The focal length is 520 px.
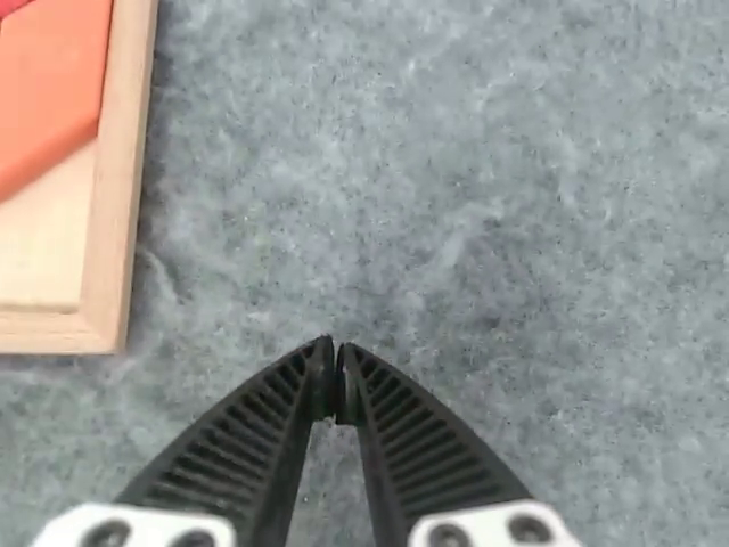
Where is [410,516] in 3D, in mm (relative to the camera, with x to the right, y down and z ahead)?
(8, 37, 78)

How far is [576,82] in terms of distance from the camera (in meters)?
0.187

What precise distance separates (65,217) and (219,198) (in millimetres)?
40

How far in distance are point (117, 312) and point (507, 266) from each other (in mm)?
115

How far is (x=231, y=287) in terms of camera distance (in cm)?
14.7

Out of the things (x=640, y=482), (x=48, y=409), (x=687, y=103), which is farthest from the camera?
(x=687, y=103)

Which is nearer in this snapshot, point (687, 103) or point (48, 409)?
point (48, 409)

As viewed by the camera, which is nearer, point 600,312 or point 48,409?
point 48,409

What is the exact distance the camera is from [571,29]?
19.1 centimetres

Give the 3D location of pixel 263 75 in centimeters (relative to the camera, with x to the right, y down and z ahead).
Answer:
(-3.0, -6.0, 16.2)

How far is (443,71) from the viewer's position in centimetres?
17.6

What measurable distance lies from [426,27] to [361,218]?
0.073 meters

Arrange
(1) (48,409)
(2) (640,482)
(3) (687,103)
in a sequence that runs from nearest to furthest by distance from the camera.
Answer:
(1) (48,409) < (2) (640,482) < (3) (687,103)

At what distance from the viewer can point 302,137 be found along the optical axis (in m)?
0.161

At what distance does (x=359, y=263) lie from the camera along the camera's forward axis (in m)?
0.156

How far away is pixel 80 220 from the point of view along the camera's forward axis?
139mm

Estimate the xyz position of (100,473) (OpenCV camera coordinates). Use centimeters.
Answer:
(-6.5, 5.2, 13.1)

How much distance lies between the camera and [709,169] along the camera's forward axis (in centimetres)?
19.1

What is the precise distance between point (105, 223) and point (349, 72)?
88 mm

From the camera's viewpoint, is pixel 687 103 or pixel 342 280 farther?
pixel 687 103

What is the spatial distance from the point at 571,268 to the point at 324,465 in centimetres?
10.0

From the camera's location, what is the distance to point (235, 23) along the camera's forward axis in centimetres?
16.3
